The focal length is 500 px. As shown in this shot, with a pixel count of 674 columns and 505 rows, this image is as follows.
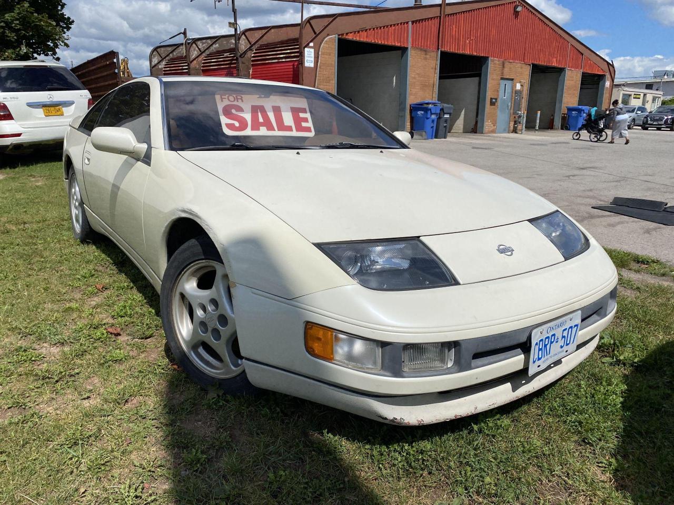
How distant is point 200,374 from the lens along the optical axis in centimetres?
216

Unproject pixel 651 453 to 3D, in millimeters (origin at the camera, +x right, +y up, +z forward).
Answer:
(1181, -756, 1875)

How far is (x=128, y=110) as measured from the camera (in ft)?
10.7

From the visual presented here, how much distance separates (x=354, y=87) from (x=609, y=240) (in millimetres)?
17574

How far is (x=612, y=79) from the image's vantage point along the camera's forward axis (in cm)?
2830

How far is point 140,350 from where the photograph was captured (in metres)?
2.57

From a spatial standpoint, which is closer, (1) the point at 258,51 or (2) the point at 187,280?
(2) the point at 187,280

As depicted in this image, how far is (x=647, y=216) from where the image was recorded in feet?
18.0

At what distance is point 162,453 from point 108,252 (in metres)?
2.61

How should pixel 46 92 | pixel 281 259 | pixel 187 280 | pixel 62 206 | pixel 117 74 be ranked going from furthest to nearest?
pixel 117 74, pixel 46 92, pixel 62 206, pixel 187 280, pixel 281 259

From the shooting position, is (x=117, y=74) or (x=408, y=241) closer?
(x=408, y=241)

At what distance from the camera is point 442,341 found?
1573mm

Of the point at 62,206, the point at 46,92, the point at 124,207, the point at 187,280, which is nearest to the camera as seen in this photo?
the point at 187,280

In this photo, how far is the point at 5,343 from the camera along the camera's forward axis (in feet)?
8.48

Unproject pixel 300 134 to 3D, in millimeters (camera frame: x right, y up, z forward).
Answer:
(-211, 680, 2875)

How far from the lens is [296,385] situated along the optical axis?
69.2 inches

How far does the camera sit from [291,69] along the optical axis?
14945mm

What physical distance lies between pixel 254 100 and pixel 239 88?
7.1 inches

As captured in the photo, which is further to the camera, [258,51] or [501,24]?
[501,24]

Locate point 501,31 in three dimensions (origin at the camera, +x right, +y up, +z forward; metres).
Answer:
(6.72, 9.04, 20.41)

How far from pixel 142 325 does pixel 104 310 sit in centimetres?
38

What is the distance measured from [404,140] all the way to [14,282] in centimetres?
283

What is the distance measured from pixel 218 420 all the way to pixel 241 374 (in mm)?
202
